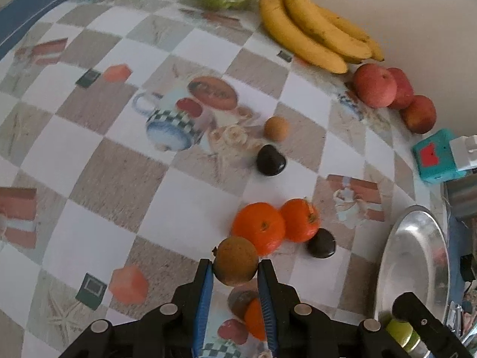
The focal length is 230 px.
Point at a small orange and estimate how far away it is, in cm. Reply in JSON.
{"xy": [302, 217], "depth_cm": 17.7}
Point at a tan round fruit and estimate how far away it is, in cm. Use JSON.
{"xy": [235, 263], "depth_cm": 10.9}
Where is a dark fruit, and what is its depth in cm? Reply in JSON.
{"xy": [321, 246], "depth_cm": 19.2}
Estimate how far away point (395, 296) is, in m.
0.233
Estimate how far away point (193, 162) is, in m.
0.193
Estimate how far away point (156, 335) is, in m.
0.061
